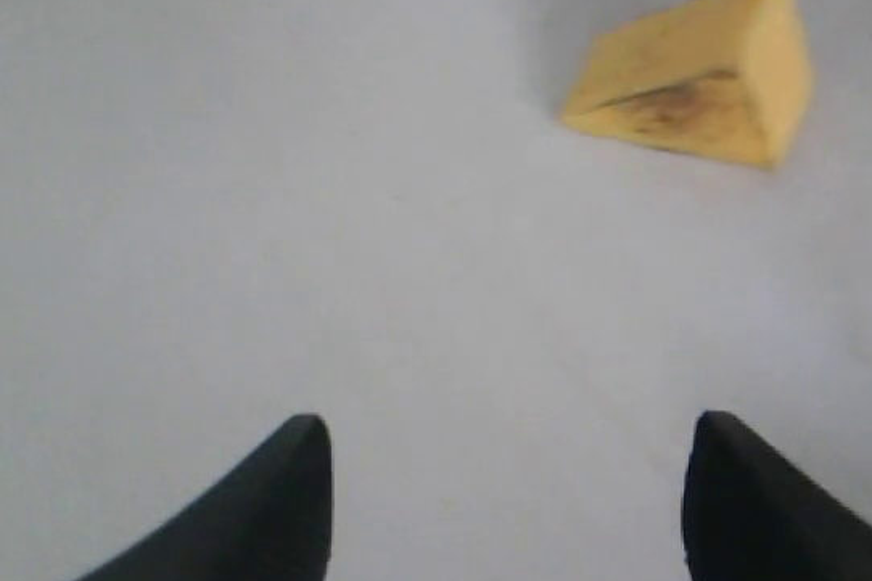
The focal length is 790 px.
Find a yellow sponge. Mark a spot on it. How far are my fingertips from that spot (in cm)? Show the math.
Where the fingertips would meet: pixel (508, 467), depth ≈ 12.0 cm
Yellow sponge: pixel (705, 78), depth ≈ 20.2 cm
Forward = object depth - fingertip depth = 20.2 - 12.0 = 8.2 cm
Right of the fingertips ≈ 5.0 cm
Down from the fingertips ≈ -7.7 cm
Straight-line distance = √(forward² + right² + down²) = √(8.2² + 5.0² + (-7.7)²) = 12.3 cm
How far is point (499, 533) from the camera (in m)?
0.208
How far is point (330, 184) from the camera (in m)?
0.261
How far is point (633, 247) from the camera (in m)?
0.236
